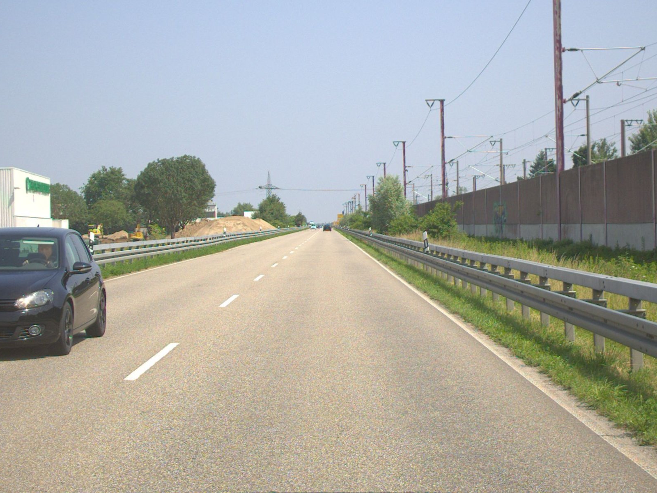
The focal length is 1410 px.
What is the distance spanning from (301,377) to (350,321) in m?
7.57

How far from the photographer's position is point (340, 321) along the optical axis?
70.7 ft

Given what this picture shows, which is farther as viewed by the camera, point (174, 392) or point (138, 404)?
point (174, 392)

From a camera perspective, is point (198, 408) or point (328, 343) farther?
point (328, 343)

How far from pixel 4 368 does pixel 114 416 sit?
3934mm

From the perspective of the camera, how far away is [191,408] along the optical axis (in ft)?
37.8

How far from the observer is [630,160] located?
47997 millimetres

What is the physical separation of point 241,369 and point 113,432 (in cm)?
434

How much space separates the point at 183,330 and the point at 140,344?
2.37m

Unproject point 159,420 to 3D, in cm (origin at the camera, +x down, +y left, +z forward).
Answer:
(132, 129, 1079)

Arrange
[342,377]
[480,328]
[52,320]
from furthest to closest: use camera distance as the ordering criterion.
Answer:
[480,328] > [52,320] > [342,377]

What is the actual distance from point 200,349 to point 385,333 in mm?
3481

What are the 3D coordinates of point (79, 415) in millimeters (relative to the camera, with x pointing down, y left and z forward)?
(1324, 1965, 11125)

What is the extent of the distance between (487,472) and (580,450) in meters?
1.08

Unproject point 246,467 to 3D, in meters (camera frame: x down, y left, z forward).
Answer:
(1.38, 0.52, 8.87)

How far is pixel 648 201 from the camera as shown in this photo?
45.0 metres

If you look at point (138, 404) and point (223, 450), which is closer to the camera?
point (223, 450)

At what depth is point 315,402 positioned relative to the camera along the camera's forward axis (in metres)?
12.1

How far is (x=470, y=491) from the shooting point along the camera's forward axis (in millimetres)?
8100

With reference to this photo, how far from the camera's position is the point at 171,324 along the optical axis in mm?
20601

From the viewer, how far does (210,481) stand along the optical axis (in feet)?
27.0

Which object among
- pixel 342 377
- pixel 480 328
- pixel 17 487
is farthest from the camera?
pixel 480 328

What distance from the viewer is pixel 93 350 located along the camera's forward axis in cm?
1660
